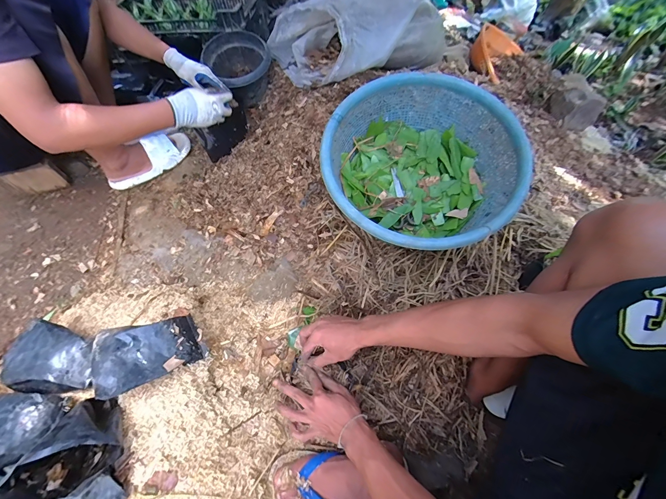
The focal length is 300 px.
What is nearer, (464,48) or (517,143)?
(517,143)

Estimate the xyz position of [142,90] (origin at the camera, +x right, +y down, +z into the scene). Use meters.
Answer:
(-0.770, -0.644, 1.200)

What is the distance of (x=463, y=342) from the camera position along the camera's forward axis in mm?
427

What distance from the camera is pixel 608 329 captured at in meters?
0.28

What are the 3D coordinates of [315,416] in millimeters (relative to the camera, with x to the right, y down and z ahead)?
(-31, 294, 522)

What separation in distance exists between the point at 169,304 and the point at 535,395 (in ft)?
2.27

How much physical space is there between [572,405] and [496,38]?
1.71m

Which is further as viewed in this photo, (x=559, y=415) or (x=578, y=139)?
(x=578, y=139)

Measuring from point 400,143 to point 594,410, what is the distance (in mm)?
553

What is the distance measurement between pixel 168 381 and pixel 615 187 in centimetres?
155.3

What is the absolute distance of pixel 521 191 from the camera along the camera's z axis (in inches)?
19.65

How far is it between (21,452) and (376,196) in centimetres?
76.4

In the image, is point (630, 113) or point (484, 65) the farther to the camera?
point (630, 113)

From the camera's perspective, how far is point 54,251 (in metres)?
0.86

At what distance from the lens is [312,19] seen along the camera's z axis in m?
1.01

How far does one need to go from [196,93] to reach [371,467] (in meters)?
0.84

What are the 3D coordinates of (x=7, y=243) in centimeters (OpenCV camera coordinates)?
(-96.7, -1.9, 87.9)

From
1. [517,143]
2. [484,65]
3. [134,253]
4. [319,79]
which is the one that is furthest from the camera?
[484,65]

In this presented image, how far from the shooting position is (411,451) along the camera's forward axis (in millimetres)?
595

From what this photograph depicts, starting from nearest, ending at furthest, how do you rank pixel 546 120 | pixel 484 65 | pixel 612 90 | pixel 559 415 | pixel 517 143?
pixel 559 415 < pixel 517 143 < pixel 546 120 < pixel 484 65 < pixel 612 90

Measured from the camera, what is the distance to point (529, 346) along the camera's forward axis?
37.8 centimetres

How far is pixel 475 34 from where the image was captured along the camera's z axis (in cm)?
163.4

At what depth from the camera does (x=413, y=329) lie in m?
0.47
